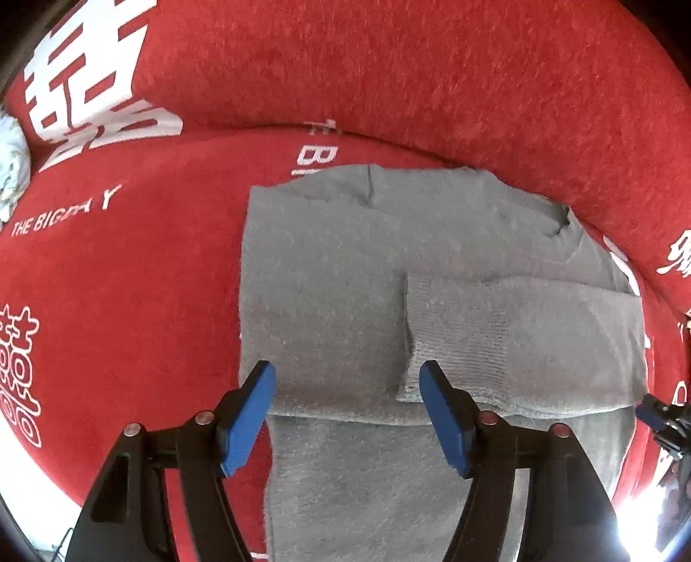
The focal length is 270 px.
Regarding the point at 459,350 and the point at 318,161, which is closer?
the point at 459,350

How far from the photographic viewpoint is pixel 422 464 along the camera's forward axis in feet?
0.463

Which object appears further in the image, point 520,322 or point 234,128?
point 234,128

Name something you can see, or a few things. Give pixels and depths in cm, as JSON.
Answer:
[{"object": "red cover", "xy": [129, 303], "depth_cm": 17.1}, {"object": "grey sweater", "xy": [328, 277], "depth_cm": 17.5}, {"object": "ribbed cuff", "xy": [453, 337], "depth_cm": 16.9}]

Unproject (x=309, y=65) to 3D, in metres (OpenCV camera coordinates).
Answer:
(-0.028, -0.171, 0.145)

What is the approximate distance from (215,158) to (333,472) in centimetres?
28.5

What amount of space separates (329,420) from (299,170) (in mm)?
201

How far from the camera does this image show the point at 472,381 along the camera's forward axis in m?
0.159

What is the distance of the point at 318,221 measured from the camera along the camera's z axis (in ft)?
0.616

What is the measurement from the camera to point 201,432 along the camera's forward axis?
2.60 inches

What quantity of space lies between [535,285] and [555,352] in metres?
0.062

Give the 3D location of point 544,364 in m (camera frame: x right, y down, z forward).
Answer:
(0.159, 0.058, 0.165)

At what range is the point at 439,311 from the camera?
17.5 centimetres

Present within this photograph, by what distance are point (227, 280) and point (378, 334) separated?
0.113 m

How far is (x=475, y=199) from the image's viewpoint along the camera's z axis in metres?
0.221

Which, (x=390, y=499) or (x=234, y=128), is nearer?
(x=390, y=499)

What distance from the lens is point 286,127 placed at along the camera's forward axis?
0.237 m

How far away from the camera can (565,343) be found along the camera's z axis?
0.172 meters
